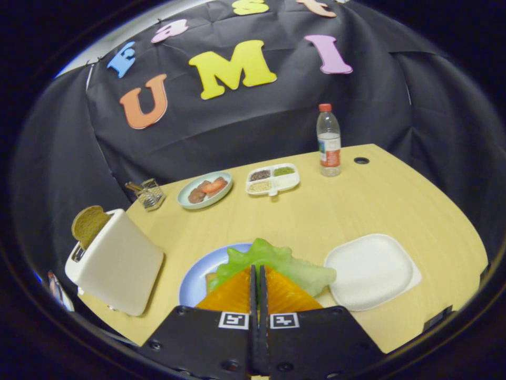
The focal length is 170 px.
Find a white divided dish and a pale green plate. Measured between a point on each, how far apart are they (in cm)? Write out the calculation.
White divided dish: pixel (272, 179), depth ~ 50.4 cm
Pale green plate: pixel (187, 203), depth ~ 51.9 cm
Gap in the image plane ~ 29.2 cm
Depth gap = 51.9 - 50.4 = 1.5 cm
Straight-line distance = sqrt(gap in the image plane**2 + depth gap**2) = sqrt(29.2**2 + 1.5**2) = 29.2 cm
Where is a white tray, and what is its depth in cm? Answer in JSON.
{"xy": [371, 270], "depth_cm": 20.0}
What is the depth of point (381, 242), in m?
0.236
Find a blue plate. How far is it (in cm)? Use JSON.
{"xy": [197, 277], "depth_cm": 24.3}
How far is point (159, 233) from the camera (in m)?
0.416
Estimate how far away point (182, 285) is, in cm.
21.2
